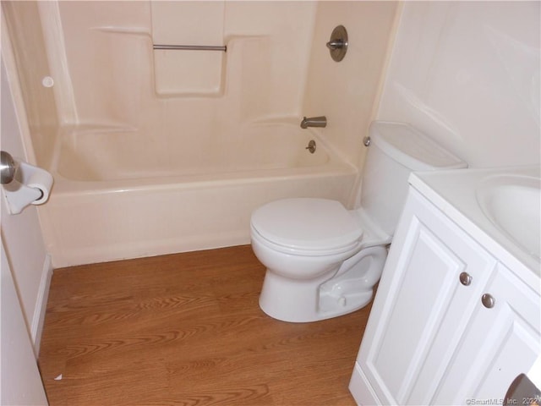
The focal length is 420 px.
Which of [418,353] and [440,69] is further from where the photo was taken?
[440,69]

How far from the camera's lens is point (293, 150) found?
256 centimetres

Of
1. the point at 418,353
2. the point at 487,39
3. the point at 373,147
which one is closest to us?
the point at 418,353

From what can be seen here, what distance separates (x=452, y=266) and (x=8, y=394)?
3.16ft

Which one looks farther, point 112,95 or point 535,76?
point 112,95

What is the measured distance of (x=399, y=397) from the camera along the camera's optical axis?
1176 millimetres

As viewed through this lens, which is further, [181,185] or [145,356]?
[181,185]

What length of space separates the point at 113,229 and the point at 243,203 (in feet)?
1.93

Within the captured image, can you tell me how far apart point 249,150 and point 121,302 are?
1.24 meters

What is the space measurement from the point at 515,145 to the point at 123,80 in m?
1.89

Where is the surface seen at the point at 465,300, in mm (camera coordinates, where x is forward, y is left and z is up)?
(922, -433, -217)

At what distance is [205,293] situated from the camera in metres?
1.80

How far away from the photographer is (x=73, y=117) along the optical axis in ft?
7.41

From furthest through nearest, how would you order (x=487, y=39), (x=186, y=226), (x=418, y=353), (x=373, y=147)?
(x=186, y=226) > (x=373, y=147) > (x=487, y=39) > (x=418, y=353)

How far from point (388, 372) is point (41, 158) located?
1.56 meters

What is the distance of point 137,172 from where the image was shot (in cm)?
242

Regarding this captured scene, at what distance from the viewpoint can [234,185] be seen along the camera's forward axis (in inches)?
74.8

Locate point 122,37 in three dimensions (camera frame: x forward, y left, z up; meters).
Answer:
(2.16, 0.77, 0.86)

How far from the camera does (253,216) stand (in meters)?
1.60

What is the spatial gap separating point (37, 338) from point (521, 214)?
5.23 ft

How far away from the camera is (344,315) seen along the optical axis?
70.2 inches

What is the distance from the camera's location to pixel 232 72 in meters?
2.41

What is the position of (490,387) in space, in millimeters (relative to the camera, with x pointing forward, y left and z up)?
(860, -456, -383)
